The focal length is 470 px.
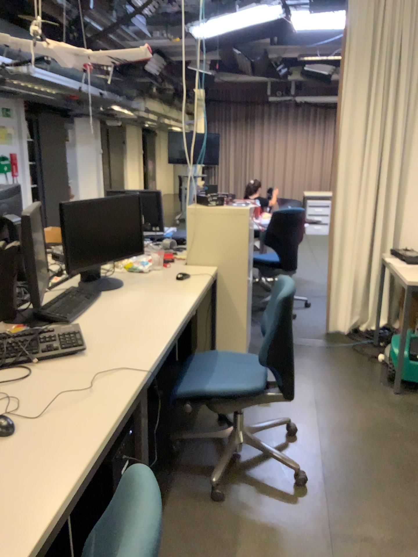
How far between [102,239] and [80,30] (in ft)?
5.80

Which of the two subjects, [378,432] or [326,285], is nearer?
[378,432]

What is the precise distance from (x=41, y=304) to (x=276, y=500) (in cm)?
136

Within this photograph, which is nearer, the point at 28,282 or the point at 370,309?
the point at 28,282

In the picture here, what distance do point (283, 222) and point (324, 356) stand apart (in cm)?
129

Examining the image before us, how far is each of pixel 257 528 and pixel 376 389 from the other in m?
1.45

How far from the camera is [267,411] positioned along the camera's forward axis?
263 cm

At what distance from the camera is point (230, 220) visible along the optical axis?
118 inches

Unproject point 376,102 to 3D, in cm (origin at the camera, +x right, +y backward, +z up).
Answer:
(123, -346, 129)

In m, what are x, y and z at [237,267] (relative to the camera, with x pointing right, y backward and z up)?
(0.18, -3.07, 0.06)

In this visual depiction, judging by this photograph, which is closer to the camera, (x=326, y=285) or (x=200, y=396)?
(x=200, y=396)

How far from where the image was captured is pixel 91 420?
4.25 ft

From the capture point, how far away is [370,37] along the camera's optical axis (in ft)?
11.0

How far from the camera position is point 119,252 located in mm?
2643

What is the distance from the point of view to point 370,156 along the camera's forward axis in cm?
356

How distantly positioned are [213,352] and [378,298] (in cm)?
184

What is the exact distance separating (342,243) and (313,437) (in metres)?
1.77

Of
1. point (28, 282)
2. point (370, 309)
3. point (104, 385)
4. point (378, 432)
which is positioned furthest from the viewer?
point (370, 309)

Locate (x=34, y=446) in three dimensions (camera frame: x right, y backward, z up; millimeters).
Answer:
(-439, -1174, -425)

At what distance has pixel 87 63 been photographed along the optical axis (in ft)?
9.97

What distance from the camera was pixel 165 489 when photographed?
2033mm

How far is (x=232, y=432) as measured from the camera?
89.2 inches

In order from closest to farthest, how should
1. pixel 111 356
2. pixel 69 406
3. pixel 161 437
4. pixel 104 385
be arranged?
pixel 69 406
pixel 104 385
pixel 111 356
pixel 161 437
